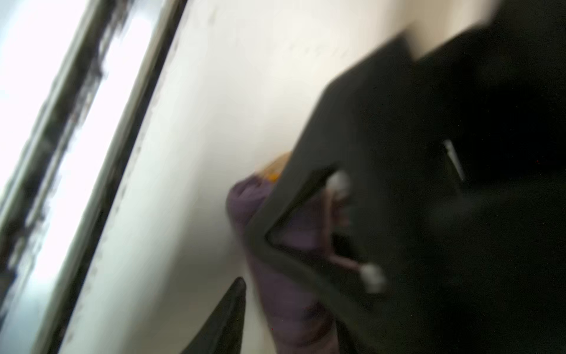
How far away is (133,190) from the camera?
80mm

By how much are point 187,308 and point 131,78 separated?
9.7 centimetres

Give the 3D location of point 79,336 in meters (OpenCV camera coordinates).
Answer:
(-0.078, 0.057, 0.073)

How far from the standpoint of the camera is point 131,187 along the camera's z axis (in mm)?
79

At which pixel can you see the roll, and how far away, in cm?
(275,291), 8.6 cm

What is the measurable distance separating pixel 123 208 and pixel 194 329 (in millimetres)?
65

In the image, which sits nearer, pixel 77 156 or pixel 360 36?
pixel 77 156

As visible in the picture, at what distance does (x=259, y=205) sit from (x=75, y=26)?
0.09 meters

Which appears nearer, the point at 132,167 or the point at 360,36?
the point at 132,167

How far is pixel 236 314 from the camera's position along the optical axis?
7.2cm

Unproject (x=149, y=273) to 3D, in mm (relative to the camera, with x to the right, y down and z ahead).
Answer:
(-60, 41, 85)

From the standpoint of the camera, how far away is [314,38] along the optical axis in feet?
0.42

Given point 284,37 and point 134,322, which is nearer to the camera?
point 134,322

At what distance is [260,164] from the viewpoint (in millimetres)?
112

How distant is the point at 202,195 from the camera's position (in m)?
0.10

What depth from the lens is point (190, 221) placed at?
0.09 m

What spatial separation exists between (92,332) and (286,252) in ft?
0.26

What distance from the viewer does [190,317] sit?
0.10m
